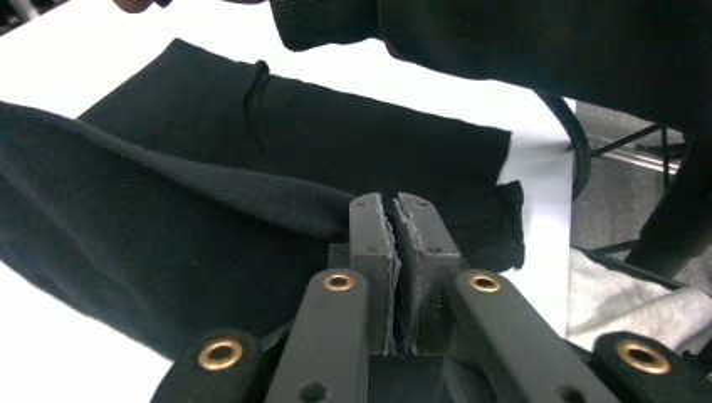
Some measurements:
[request] Straight-line distance, the spot at pixel (585, 29) to the spot at pixel (672, 267)? Give it in centimeters. Format: JSON
[reply] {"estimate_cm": 44.4}
[request] So how far away from us is the spot at pixel (417, 96) in this picture? Give it in centimeters. Format: JSON
[reply] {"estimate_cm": 32.4}
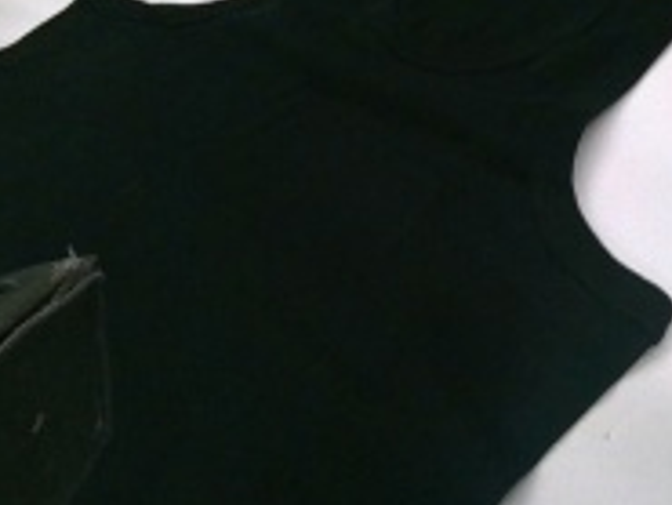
[request] Straight-line distance, the spot at pixel (161, 383) to the spot at pixel (481, 230)? Give it in centimeters. Format: JSON
[reply] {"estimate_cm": 12.5}
[request] So how far away from us is the spot at pixel (484, 306) in this picture? Give it in centimeters. Format: JSON
[reply] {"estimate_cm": 27.1}
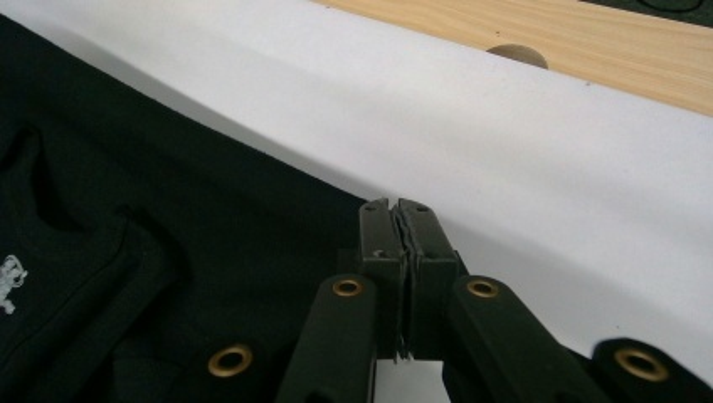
[request] Straight-line distance, the spot at pixel (396, 61) to the spot at pixel (123, 111)? Give it in centimeters. Format: JSON
[reply] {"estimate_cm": 19.0}
[request] So how far away from us is the spot at pixel (110, 140) in this picture? Give it in centimeters. Format: JSON
[reply] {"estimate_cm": 25.0}
